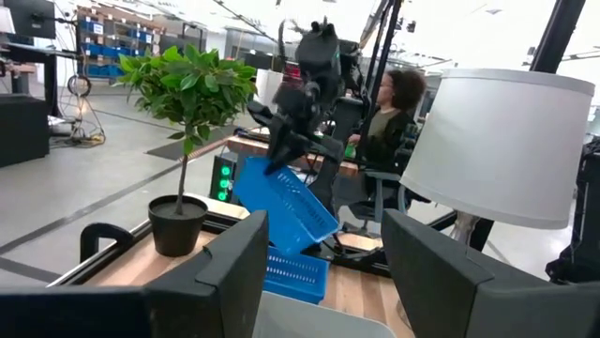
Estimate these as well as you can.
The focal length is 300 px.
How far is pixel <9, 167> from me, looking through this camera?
about 2719 millimetres
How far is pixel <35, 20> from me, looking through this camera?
about 3388 millimetres
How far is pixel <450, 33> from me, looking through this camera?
about 4150 millimetres
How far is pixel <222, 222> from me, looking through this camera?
about 799 millimetres
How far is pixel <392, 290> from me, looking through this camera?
about 691 millimetres
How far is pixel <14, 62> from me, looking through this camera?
about 3022 millimetres
